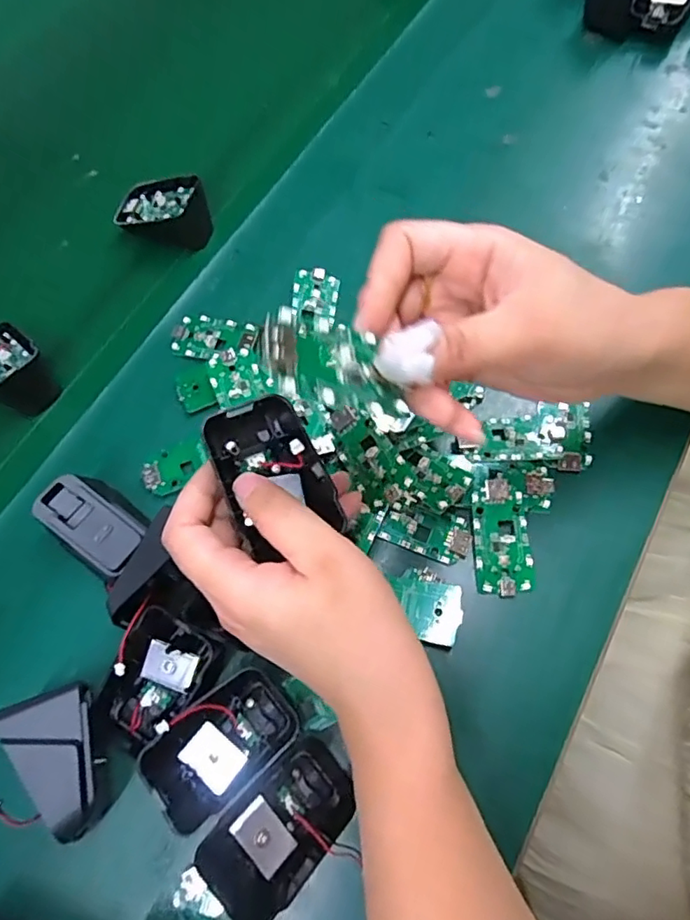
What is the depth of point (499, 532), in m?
0.31
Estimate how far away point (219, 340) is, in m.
0.37
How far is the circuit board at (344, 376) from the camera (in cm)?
19.3
